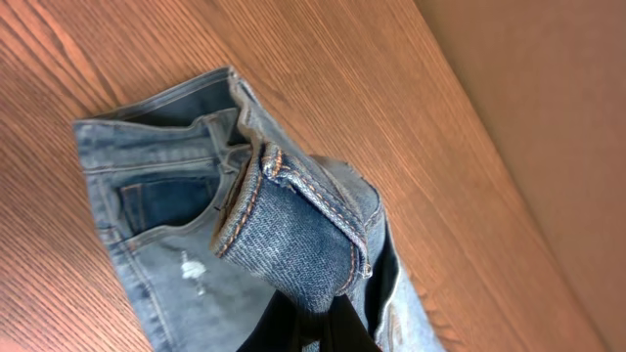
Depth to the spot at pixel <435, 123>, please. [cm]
43.5 centimeters.

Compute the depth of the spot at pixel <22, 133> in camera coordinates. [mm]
227 millimeters.

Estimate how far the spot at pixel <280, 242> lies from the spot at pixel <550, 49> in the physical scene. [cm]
43.0 centimeters.

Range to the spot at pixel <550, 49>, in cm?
36.1 centimeters.

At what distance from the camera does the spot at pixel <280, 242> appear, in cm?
7.6 centimeters.

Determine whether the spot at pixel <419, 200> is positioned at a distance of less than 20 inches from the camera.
Yes.

